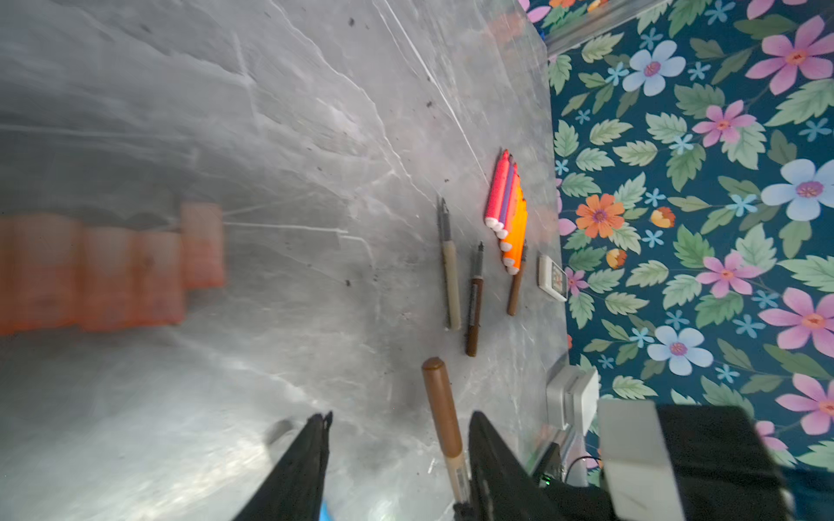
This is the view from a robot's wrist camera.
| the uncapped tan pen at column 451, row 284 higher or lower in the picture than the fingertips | Higher |
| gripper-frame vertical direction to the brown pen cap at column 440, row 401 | Down |
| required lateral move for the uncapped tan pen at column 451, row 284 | Right |
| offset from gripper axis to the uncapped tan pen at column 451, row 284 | Right: 4.8 centimetres; down: 6.2 centimetres |
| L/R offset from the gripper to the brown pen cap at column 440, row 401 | Right: 2.0 centimetres |
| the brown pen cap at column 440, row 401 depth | 15.8 centimetres |
